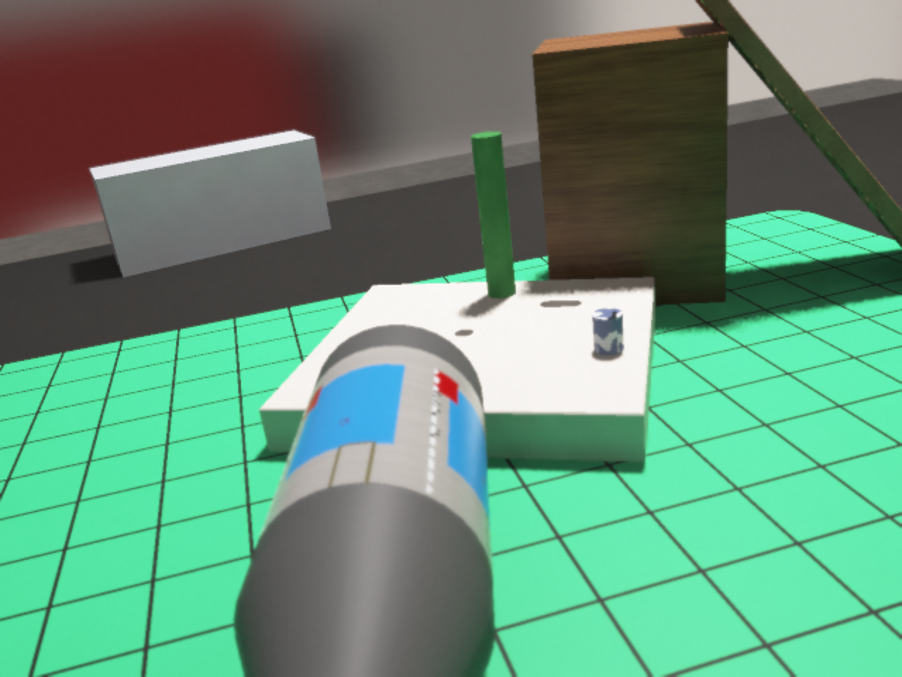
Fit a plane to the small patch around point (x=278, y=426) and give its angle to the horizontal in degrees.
90 deg.
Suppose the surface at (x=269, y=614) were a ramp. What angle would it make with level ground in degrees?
44 deg.
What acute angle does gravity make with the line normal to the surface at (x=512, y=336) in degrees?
0 deg.
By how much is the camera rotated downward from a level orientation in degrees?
23 deg.
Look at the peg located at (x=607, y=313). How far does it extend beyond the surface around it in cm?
1.2 centimetres.
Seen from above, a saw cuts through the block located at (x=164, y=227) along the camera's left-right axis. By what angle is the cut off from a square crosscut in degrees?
67 deg.
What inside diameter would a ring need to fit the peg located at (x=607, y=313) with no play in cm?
1.0 centimetres.
